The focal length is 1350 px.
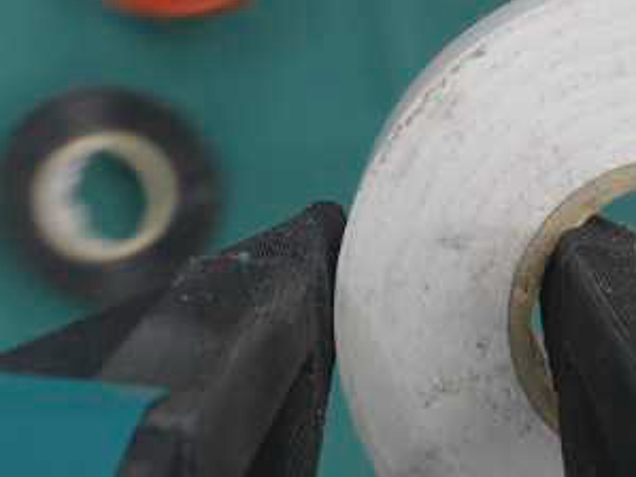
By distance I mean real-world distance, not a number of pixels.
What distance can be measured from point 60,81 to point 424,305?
0.994ft

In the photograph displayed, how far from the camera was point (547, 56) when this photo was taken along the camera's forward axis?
0.138 metres

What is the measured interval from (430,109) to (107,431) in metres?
0.061

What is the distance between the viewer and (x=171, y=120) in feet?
1.350

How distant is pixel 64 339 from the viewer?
0.113 metres

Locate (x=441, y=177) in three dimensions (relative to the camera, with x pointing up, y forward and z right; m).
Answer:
(0.006, 0.143, 0.013)

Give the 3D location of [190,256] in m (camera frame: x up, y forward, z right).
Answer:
(-0.005, 0.413, -0.038)

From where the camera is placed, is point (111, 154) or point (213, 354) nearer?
point (213, 354)

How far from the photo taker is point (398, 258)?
0.146 m

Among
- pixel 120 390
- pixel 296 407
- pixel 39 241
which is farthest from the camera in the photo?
pixel 39 241

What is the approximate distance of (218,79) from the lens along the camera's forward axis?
427mm

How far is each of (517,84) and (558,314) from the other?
2.5cm

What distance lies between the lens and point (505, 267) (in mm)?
145

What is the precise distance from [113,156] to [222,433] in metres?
0.333

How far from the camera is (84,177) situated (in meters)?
0.424

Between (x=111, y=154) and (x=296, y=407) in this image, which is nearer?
(x=296, y=407)

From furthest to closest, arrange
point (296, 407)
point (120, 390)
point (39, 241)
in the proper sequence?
point (39, 241)
point (296, 407)
point (120, 390)

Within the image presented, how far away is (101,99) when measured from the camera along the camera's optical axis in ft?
1.356

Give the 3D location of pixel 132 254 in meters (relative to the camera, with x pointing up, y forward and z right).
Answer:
(-0.005, 0.415, -0.056)

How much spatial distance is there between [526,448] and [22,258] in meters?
0.289

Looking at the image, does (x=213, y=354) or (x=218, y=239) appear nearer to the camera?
(x=213, y=354)

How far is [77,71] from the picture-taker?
1.410ft
